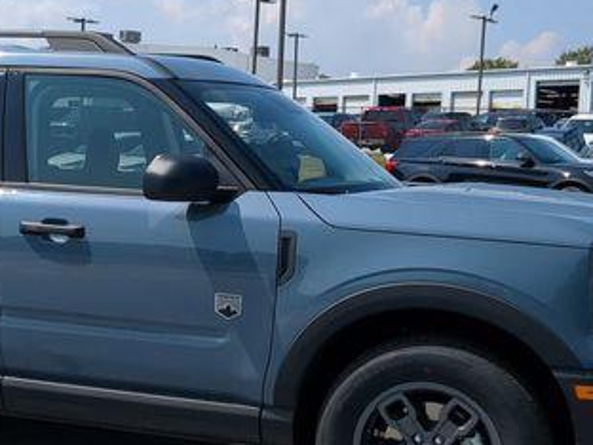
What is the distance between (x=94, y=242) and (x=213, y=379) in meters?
0.74

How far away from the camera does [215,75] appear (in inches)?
203

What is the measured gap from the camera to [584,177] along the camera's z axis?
733 inches

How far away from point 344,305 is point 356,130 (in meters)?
43.5

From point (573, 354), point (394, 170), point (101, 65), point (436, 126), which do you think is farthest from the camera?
point (436, 126)

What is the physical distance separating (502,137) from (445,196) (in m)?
15.1

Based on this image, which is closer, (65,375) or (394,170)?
(65,375)

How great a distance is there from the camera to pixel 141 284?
4.48 m

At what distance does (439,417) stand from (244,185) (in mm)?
1159

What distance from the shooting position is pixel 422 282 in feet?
13.7

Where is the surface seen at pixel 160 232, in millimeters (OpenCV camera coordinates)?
(-535, 41, 4471)

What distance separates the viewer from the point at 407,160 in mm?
19851

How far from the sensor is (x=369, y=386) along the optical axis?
14.0ft

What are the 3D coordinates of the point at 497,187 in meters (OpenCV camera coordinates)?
(0.90, -0.16, 5.31)

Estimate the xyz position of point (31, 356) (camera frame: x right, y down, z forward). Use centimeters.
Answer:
(-111, 56, 470)

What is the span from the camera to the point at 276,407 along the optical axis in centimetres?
440

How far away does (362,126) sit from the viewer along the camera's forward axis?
158 feet

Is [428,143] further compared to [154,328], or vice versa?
[428,143]

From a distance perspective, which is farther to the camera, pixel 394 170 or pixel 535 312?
pixel 394 170

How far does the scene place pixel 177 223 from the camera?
14.6ft

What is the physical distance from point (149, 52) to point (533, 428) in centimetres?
235

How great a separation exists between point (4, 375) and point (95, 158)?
3.29 feet

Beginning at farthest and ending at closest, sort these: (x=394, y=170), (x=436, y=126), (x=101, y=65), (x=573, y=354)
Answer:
(x=436, y=126) > (x=394, y=170) > (x=101, y=65) > (x=573, y=354)
